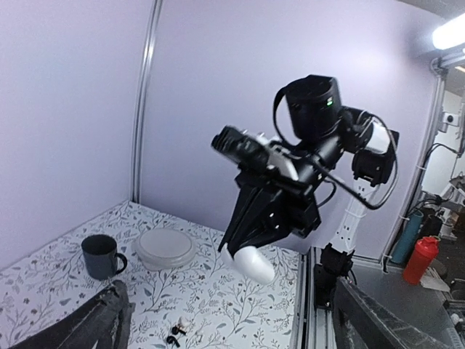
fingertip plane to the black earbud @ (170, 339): 0.159 m
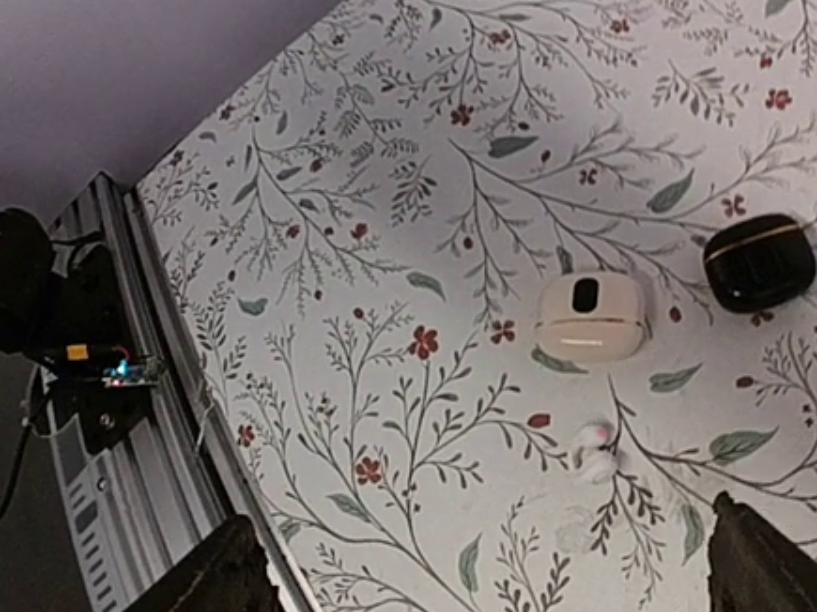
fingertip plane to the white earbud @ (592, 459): 0.142 m
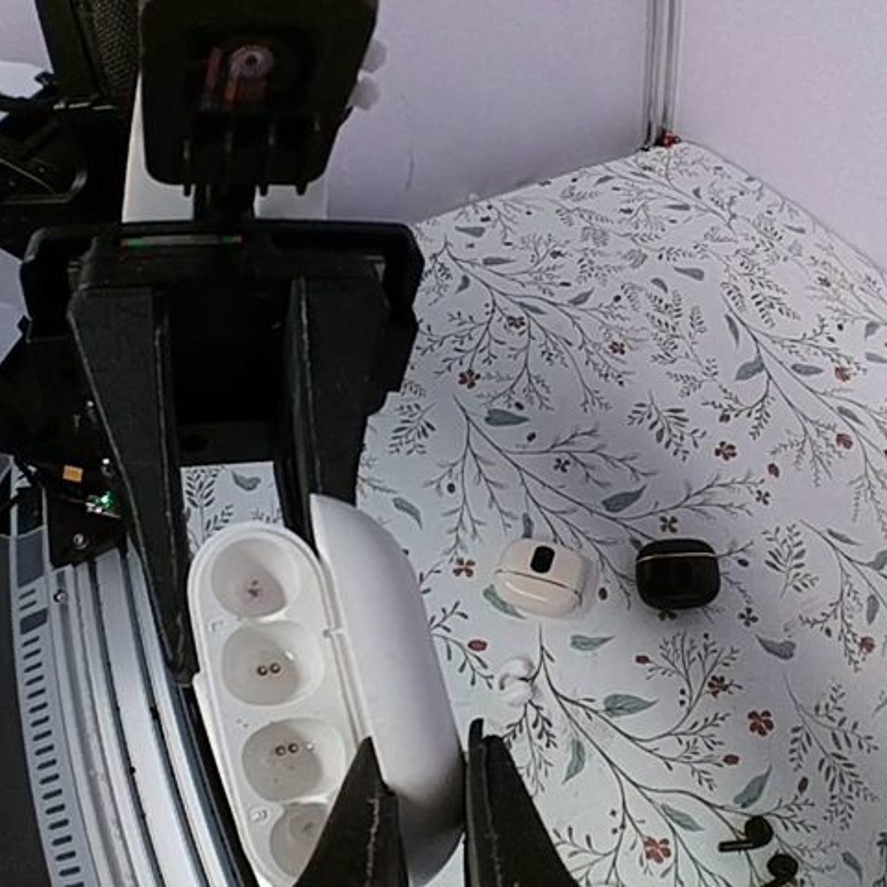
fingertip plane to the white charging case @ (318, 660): 0.011 m
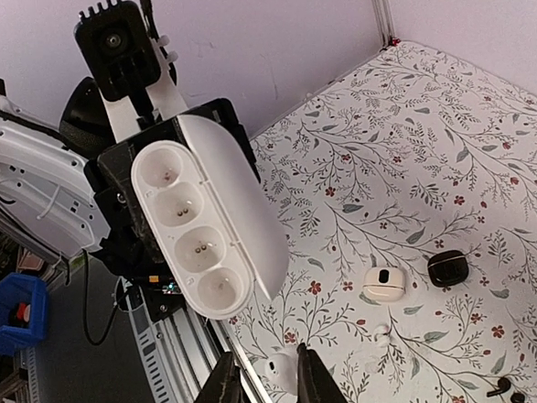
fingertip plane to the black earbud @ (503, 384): 0.065 m
